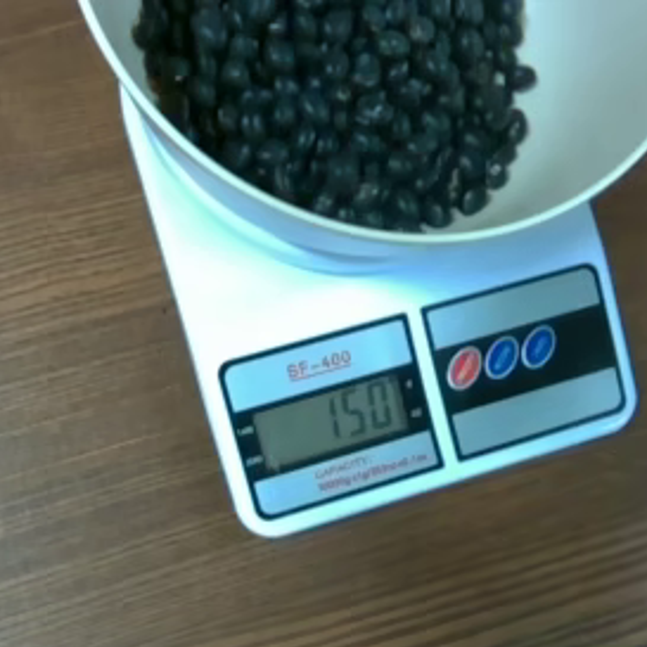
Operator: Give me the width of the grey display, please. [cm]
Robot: About 2.0 cm
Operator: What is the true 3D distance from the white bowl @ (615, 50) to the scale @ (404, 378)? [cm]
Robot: About 11.6 cm
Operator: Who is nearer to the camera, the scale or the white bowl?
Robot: The white bowl
